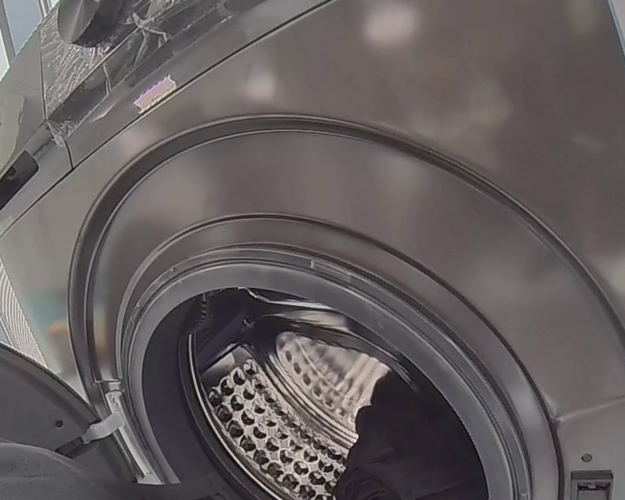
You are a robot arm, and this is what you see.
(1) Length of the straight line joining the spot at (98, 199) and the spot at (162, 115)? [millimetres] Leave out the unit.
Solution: 87
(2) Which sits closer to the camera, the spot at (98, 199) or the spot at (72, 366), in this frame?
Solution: spot at (98, 199)
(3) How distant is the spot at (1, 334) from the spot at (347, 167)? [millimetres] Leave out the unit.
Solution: 2605
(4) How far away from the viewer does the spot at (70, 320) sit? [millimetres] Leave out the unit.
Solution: 333
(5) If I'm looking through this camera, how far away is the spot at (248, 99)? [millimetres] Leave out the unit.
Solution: 193
